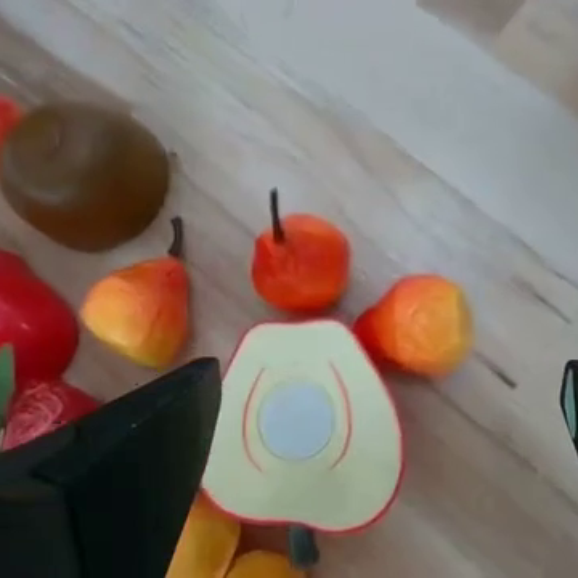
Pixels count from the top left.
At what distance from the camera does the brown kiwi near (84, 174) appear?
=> 0.16 m.
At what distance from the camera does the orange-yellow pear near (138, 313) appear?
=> 0.15 m.
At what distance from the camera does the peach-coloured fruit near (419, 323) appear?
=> 0.14 m.
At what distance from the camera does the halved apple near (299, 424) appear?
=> 0.14 m.
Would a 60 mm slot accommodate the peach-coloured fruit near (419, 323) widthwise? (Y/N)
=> Y.
